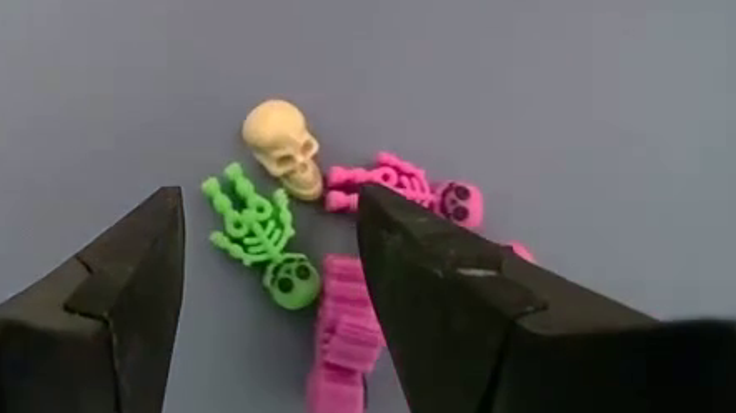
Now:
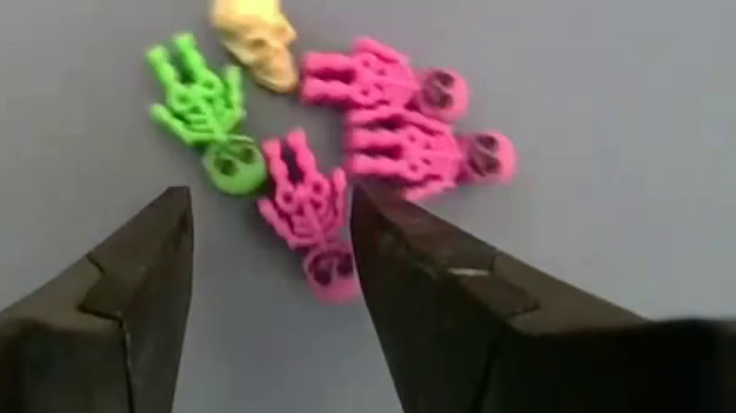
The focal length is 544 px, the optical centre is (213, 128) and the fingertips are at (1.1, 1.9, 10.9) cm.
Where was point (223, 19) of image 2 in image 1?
[256, 137]
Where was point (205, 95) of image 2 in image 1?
[259, 219]
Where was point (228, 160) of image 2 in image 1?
[285, 278]
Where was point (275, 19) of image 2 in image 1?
[302, 136]
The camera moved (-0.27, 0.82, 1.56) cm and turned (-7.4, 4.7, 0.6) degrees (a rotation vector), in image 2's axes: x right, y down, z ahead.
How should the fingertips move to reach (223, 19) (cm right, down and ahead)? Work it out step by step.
Match in image 1: (256, 137)
Lens distortion: small
With the camera's turn undone = (256, 137) rotated by (7.4, -4.7, -0.6) degrees = (211, 66)
Shift in y = 66 - 19 = 47 px
Pixels from centre = 66 - 128 = -62 px
Depth = (focal length × move down - pixels from centre × move ahead) / shift = (544 × 0.82 - (-62) × 1.56) / 47 = (446.08 - (-96.72)) / 47 = 542.8 / 47 = 11.5 cm
Right of the camera = (x - centre x) × depth / focal length = (223 - 213) × 11.5 / 544 = 0.2 cm
Down from the camera = (y - centre y) × depth / focal length = (19 - 128) × 11.5 / 544 = -2.3 cm
Offset = (right, down, depth) - fingertips = (0.2, -2.3, 11.5) - (1.1, 1.9, 10.9) = (-0.9, -4.2, 0.6) cm
Would the fingertips close on that exact spot? no
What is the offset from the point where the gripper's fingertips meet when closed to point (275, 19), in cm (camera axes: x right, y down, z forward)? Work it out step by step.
Match in image 1: (302, 136)
Lens distortion: small
With the camera's turn undone = (302, 136) rotated by (7.4, -4.7, -0.6) degrees = (257, 65)
Shift in y = 65 - 19 = 46 px
Pixels from centre = 65 - 128 = -63 px
Depth = (focal length × move down - pixels from centre × move ahead) / shift = (544 × 0.82 - (-63) × 1.56) / 46 = (446.08 - (-98.28)) / 46 = 544.36 / 46 = 11.8 cm
Right of the camera = (x - centre x) × depth / focal length = (275 - 213) × 11.8 / 544 = 1.3 cm
Down from the camera = (y - centre y) × depth / focal length = (19 - 128) × 11.8 / 544 = -2.4 cm
Offset = (right, down, depth) - fingertips = (1.3, -2.4, 11.8) - (1.1, 1.9, 10.9) = (0.2, -4.3, 0.9) cm
Would the fingertips close on that exact spot? no
